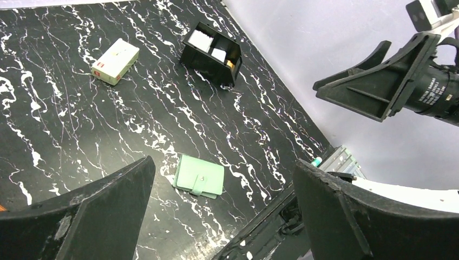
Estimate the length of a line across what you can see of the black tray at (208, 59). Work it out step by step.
Physical size ≈ 13.6 cm
Edges: (202, 74), (224, 35)
Size in pixels = sqrt((224 - 202)^2 + (74 - 35)^2) = 45 px
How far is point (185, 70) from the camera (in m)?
0.662
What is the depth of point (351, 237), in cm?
7.8
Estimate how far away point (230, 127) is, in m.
0.643
